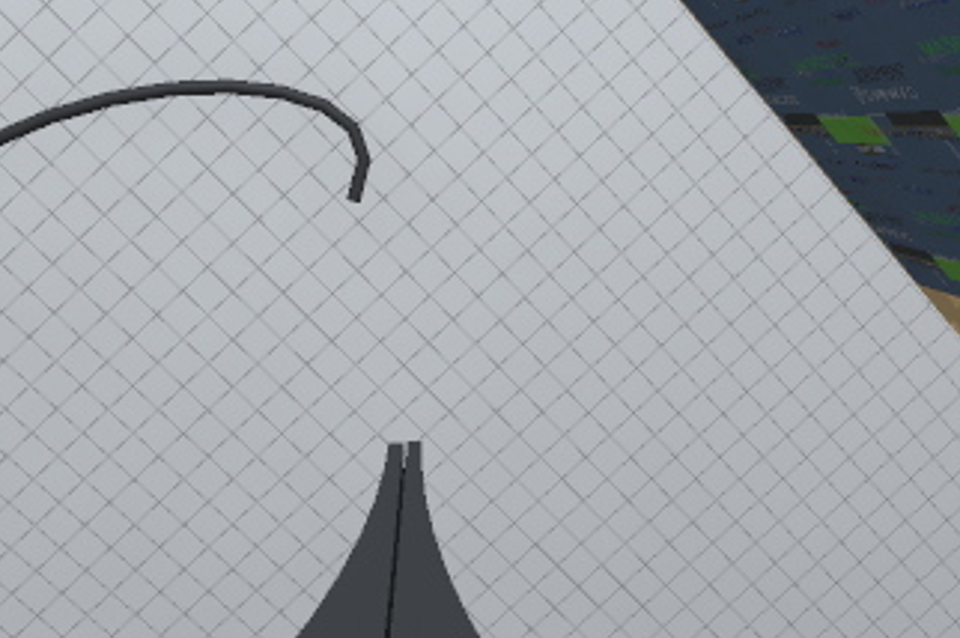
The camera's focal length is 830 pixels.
Query: Say how far the tool tip is from the spot at pixel [427, 374]. I need it in meters.
Result: 0.12 metres.
Query: aligned with the spot at pixel [216, 323] within 0.033 metres? (yes/no)
Result: No.
Query: How far off is the spot at pixel [216, 323] from whoever took this picture (meters)?
Result: 0.28 metres.
